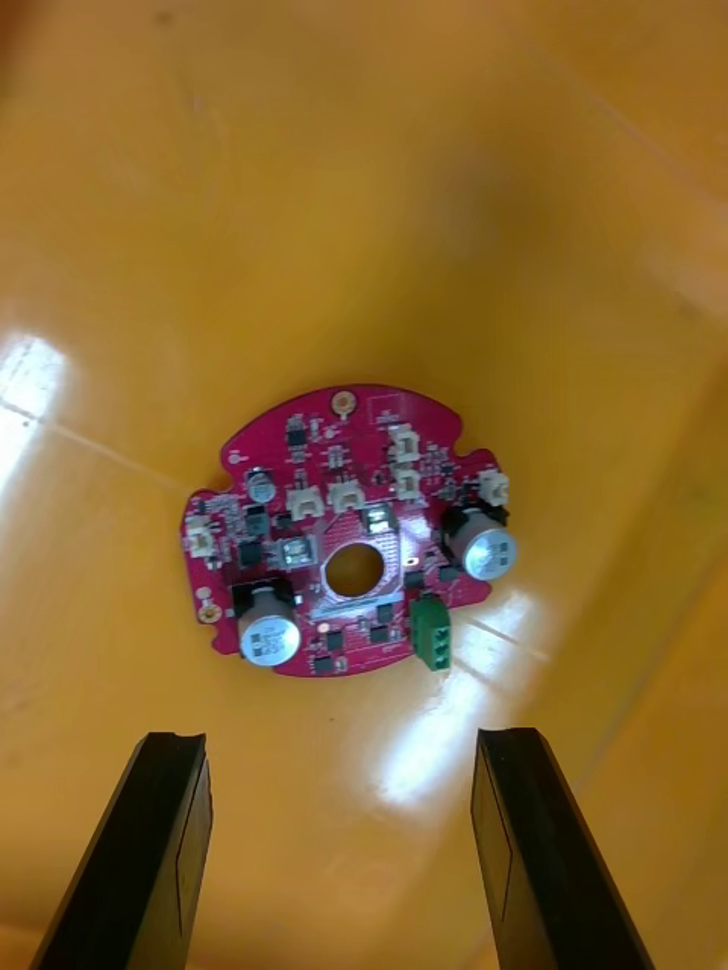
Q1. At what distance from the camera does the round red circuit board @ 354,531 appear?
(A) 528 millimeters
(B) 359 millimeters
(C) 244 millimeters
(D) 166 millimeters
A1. (D) 166 millimeters

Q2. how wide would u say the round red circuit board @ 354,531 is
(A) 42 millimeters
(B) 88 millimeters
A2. (B) 88 millimeters

